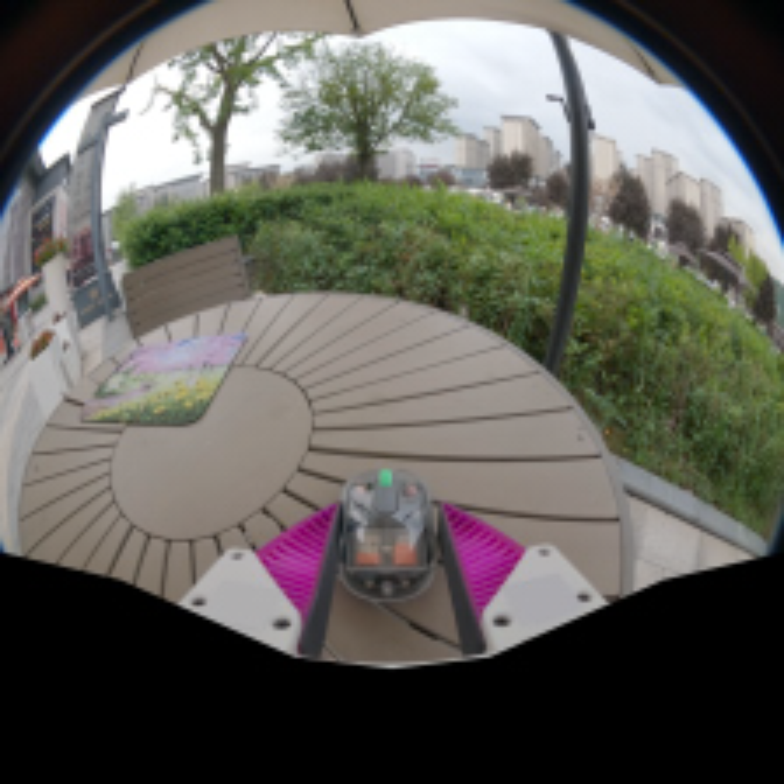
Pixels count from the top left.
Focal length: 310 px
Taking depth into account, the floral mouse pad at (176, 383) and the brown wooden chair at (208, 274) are 79.5 centimetres apart.
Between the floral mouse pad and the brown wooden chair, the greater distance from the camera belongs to the brown wooden chair.
